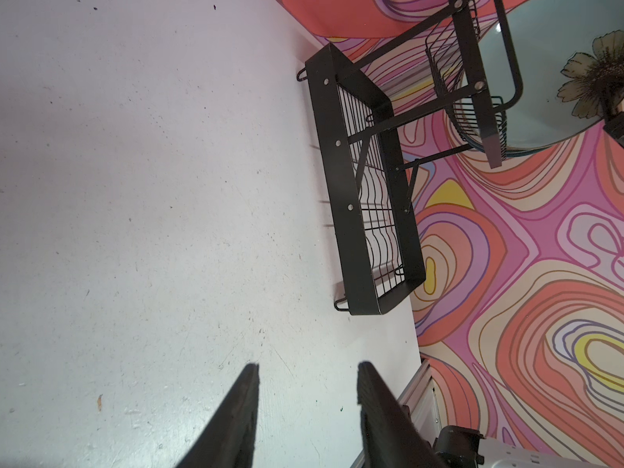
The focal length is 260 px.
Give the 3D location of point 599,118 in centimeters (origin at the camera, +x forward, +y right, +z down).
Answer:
(36.9, 40.1, -15.2)

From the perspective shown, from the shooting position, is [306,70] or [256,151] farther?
[306,70]

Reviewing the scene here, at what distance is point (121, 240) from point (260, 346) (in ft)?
0.560

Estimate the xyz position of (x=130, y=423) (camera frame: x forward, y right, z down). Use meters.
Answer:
(0.191, -0.134, 0.130)

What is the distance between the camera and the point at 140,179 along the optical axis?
0.223 meters

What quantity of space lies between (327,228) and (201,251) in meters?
0.228

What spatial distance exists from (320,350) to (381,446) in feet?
1.053

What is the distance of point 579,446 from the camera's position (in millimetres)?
545

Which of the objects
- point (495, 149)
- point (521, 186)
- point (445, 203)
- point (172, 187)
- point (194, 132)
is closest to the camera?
point (172, 187)

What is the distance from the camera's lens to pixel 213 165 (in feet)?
0.926

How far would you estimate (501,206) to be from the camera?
62.0 centimetres

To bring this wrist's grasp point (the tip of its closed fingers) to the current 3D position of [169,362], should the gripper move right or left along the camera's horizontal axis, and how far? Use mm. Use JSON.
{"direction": "left", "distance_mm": 118}

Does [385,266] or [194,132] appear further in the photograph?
[385,266]

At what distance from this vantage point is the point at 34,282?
0.540 feet

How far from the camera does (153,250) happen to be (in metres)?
0.222

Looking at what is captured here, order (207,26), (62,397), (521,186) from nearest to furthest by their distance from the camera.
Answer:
(62,397) < (207,26) < (521,186)

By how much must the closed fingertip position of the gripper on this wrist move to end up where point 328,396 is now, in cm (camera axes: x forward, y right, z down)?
(27.4, 2.5, 16.4)

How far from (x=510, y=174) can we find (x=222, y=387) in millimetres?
706

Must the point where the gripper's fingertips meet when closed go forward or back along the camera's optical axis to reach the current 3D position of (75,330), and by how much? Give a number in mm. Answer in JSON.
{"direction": "forward", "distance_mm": 80}

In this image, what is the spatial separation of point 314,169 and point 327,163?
3.4 cm

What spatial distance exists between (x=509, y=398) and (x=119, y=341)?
77.8 cm

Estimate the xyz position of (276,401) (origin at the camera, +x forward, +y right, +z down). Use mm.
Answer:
(297, -41, 177)

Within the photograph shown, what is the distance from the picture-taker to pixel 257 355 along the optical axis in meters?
0.289

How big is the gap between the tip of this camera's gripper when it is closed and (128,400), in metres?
0.178

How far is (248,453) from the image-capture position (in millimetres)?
84

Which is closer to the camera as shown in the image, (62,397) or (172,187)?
(62,397)

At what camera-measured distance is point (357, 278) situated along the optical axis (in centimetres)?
38.9
